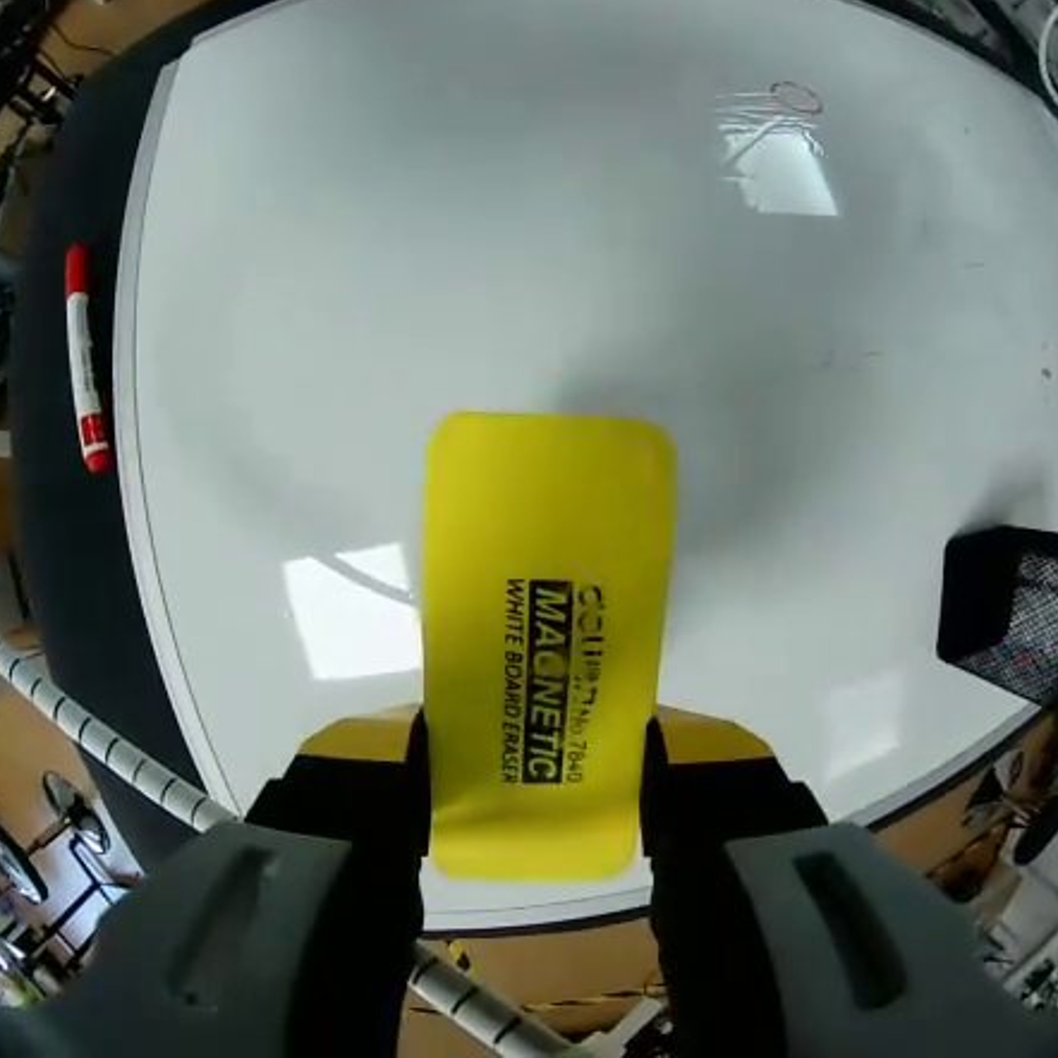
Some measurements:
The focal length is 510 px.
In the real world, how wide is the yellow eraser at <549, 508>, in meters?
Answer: 0.047
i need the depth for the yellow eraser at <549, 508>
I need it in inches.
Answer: 3.7
